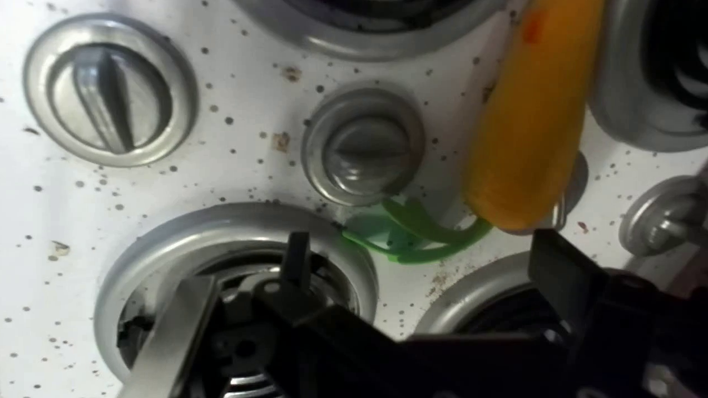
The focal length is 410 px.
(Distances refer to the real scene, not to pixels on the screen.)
- the spot at pixel (186,140) to the spot at pixel (227,103) straight line: 2.3 cm
- 3D distance between the spot at pixel (301,66) and the spot at pixel (687,240): 23.4 cm
- camera depth of the spot at pixel (301,66): 16.2 cm
